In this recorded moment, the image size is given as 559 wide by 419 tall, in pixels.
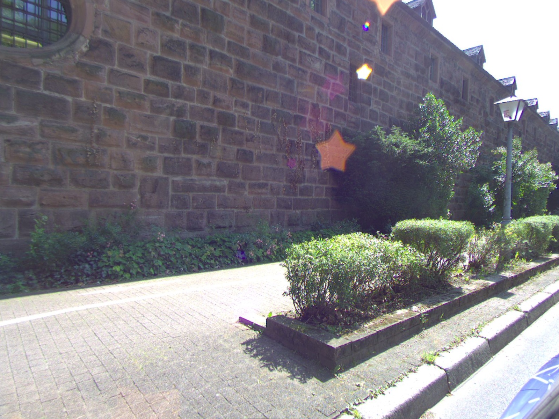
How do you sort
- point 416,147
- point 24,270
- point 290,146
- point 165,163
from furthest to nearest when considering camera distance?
1. point 416,147
2. point 290,146
3. point 165,163
4. point 24,270

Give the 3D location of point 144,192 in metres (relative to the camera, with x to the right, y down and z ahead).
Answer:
(-2.80, -0.34, 7.08)

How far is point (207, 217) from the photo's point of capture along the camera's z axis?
26.9ft

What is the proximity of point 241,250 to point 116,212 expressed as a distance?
2597 mm

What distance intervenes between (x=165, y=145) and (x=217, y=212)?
1.98 metres

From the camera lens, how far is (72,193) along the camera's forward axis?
6138 millimetres

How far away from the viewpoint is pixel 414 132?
12892 millimetres

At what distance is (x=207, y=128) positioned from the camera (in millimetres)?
8016

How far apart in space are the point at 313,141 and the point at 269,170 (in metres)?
2.04

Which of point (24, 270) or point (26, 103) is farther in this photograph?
point (26, 103)

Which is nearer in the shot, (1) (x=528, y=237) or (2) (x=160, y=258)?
(2) (x=160, y=258)

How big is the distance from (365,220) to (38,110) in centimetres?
1023

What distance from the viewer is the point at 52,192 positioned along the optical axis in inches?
234

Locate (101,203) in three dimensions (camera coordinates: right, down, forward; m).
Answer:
(-3.40, -0.12, 6.50)

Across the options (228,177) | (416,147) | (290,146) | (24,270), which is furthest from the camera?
(416,147)

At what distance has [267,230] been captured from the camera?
7.97 meters

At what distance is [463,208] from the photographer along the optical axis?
63.3ft

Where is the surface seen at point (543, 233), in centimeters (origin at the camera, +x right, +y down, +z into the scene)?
(577, 50, 785)

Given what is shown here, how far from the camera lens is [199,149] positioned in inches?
311

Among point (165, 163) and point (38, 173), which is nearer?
point (38, 173)

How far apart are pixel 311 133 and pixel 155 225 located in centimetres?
554

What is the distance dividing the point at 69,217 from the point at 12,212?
2.80ft

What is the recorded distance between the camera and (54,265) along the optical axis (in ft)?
17.0
